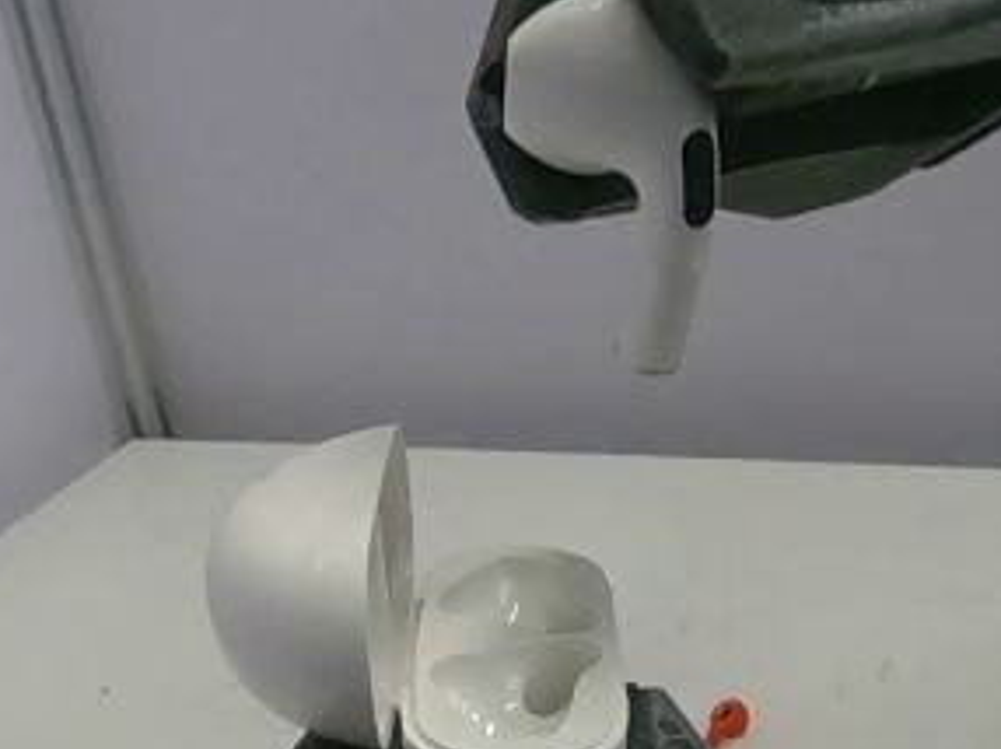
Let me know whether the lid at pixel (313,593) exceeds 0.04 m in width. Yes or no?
no

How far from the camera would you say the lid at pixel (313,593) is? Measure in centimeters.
Depth: 11.7 cm.

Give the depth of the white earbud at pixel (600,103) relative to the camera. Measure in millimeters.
About 108 mm.

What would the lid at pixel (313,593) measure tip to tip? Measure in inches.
Approximately 1.0 in.

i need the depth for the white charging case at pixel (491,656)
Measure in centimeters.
The depth is 12.8 cm.

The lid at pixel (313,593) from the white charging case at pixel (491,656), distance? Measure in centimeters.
Just about 1.9 cm.

